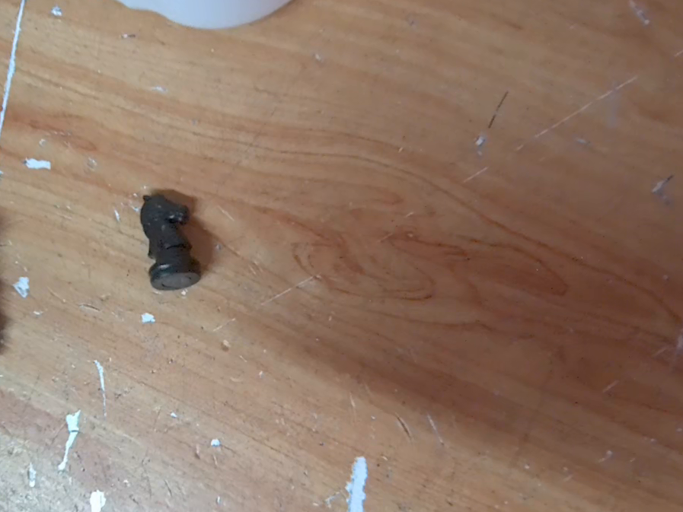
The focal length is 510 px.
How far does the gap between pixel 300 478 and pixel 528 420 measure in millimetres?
73

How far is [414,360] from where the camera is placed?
0.177 metres

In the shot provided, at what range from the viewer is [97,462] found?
0.165 metres

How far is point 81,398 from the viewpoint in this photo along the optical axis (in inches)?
6.55

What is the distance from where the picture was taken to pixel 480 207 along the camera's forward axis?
0.603ft

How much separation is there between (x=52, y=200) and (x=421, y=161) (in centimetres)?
13.0

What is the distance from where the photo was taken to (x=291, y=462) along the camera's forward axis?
17.1cm

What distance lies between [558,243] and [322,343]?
0.077 meters

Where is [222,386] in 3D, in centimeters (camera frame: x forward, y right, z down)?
(17.1, -4.1, 4.2)

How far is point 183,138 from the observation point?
0.179 meters

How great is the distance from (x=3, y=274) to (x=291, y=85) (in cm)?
12.3

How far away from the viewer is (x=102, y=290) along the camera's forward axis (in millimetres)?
171

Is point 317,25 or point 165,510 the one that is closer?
point 165,510

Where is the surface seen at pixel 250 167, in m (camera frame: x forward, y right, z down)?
(0.180, -0.033, -0.028)

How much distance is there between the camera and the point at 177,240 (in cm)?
16.4

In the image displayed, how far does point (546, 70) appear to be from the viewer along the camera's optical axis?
189mm

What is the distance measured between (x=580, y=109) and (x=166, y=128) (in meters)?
0.131

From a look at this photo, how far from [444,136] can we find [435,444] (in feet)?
0.303

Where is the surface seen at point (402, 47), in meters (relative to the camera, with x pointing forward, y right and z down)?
(0.187, 0.016, -0.062)
